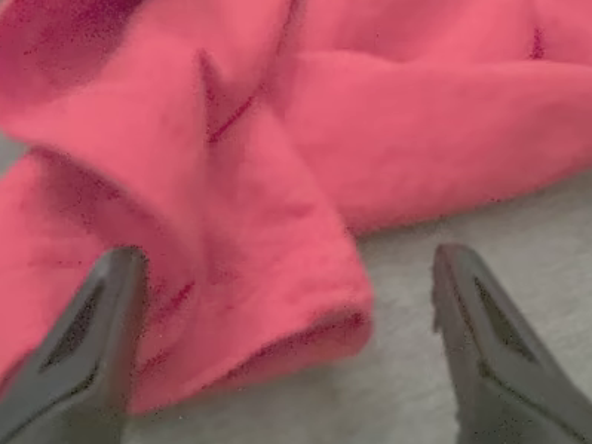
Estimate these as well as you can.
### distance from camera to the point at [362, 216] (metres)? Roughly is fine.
~0.14 metres

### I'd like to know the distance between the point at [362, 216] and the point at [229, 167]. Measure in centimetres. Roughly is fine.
~3 centimetres

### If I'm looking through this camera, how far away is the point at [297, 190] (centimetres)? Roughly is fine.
~12 centimetres

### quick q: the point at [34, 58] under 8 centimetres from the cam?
nope

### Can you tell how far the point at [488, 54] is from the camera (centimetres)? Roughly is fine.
~18 centimetres

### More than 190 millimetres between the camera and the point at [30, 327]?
nope

